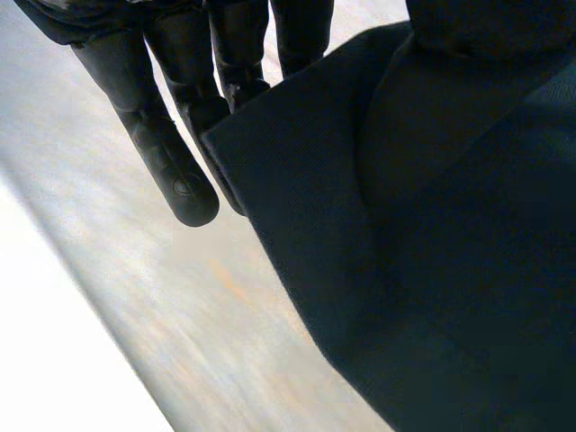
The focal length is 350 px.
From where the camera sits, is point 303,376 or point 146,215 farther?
point 146,215

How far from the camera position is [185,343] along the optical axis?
582 mm

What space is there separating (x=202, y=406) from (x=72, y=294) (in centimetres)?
31.8

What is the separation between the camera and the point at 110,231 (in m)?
0.657

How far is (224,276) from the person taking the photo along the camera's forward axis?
589mm

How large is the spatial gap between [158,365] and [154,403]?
0.059 meters

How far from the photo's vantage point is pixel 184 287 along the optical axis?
60.1 centimetres

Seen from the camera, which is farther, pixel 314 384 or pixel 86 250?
pixel 86 250

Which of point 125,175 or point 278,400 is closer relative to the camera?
point 278,400

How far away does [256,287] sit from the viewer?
1.881ft

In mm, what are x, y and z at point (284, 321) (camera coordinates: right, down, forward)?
(-6, 161, 552)

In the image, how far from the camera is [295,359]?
0.538 m

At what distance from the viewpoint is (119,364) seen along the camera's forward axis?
1.977 ft

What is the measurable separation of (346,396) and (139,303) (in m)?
0.375

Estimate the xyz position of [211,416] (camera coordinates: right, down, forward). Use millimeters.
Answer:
(-122, 310, 551)

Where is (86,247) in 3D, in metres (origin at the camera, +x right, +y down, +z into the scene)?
(-0.381, 0.055, 0.662)

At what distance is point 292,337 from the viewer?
54.5 cm

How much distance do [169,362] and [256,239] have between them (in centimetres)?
24.8

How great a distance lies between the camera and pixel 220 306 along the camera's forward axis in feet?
1.903

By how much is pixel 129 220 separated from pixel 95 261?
0.097 metres

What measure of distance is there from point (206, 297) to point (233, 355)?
10.4 centimetres
